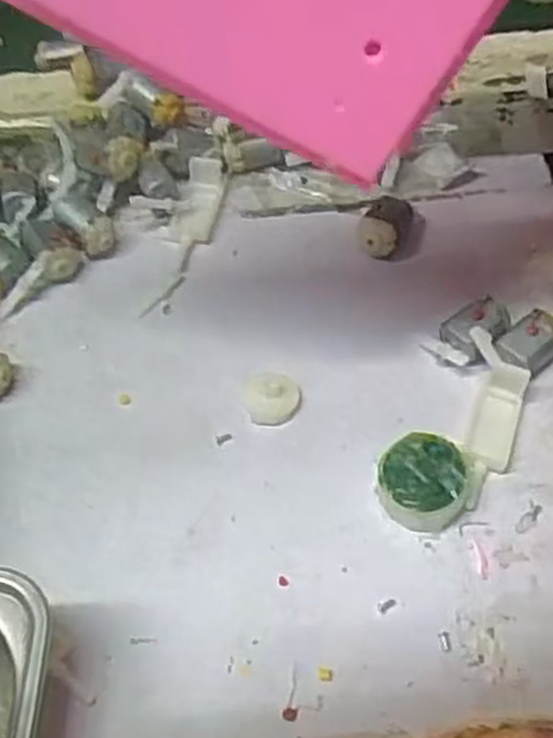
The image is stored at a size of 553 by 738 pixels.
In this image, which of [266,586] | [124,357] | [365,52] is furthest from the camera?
[124,357]

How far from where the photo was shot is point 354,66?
0.228 metres

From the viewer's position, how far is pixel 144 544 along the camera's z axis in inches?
12.33

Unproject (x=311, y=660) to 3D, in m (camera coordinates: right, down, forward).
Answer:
(0.012, 0.100, 0.285)

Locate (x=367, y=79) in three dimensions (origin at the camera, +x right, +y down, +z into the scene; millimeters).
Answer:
(24, -78, 230)

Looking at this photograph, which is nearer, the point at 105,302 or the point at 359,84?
the point at 359,84

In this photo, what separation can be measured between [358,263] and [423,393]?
72 millimetres

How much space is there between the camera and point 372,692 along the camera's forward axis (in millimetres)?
278

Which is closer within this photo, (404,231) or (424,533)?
(424,533)

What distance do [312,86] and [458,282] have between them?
160 millimetres

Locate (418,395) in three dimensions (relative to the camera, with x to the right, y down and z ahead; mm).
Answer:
(58, 11, 344)

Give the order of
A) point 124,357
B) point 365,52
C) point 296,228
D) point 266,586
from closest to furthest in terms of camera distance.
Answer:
point 365,52 < point 266,586 < point 124,357 < point 296,228

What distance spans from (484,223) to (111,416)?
0.194 m

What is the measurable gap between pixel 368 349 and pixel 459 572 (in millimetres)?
103

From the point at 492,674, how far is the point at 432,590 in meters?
0.034

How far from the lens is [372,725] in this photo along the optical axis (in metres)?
0.271

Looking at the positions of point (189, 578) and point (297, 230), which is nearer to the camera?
point (189, 578)

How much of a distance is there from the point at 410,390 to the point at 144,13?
18.2cm

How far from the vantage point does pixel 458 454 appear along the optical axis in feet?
1.034

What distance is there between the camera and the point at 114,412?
34.6 centimetres

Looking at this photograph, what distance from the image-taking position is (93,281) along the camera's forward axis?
0.388 m

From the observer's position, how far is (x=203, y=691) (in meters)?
0.281

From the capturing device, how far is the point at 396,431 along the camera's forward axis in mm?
336
